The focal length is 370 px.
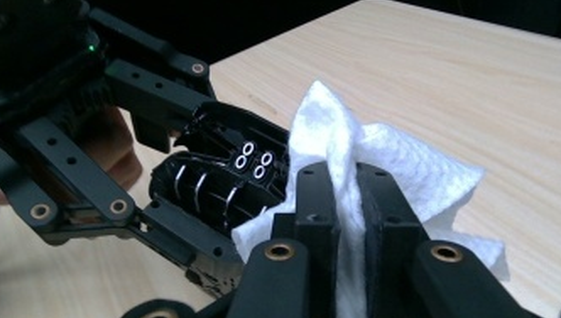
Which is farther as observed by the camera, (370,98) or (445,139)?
(370,98)

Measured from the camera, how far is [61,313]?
257 mm

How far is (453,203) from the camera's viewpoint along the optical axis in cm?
10.2

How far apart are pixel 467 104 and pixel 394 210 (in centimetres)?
31.8

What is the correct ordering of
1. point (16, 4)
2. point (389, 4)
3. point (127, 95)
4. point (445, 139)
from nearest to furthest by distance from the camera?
point (16, 4), point (127, 95), point (445, 139), point (389, 4)

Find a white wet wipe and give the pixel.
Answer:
[403,173]

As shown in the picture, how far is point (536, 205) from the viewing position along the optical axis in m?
0.245

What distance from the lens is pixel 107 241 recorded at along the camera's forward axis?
0.983ft

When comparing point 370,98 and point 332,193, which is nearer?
point 332,193

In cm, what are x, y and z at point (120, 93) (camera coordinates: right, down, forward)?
(-6.6, -2.7, 15.7)

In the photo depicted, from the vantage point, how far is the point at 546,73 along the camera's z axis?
36.0cm

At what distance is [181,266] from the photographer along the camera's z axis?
134 mm

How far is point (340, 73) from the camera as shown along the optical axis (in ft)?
1.424

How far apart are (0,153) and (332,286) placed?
0.113 meters

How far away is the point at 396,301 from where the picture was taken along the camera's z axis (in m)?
0.075

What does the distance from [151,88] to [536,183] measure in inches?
10.61

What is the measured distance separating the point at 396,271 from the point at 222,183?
0.238 feet

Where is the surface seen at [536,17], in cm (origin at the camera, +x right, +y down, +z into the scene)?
(95.4, -52.6, 131.0)
